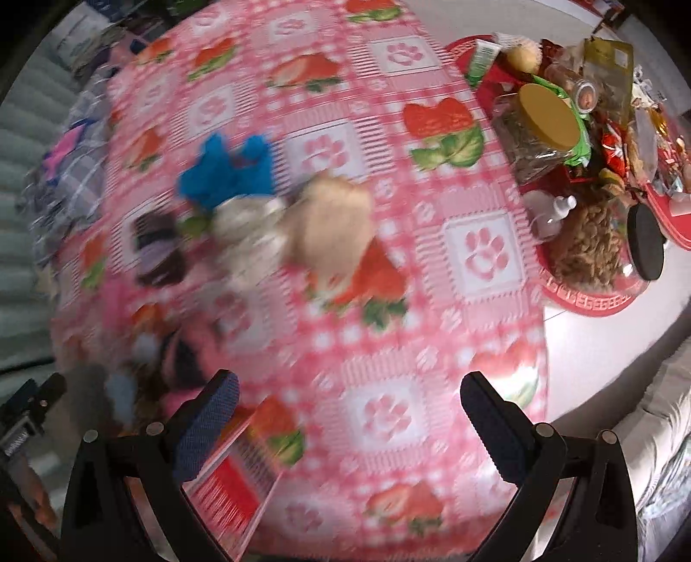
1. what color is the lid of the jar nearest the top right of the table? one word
Gold
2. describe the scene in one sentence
A black two-fingered gripper is over a table with a patterned tablecloth holding several bundled cloth items, with jars and packets on trays to the right and a pile of fabric at upper left.
3. How far is it from the sock at 158,251 over to the point at 333,225, in centimetres? Format: JSON
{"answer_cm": 17.8}
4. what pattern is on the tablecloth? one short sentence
It has pink and white gingham checks with strawberries and paw prints.
5. Camera distance of the blue cloth at 229,173, in centimetres? Format: JSON
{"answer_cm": 20.6}
6. Give me the range from the camera to the point at 333,225. In centimetres, please. Format: JSON
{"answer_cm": 20.3}
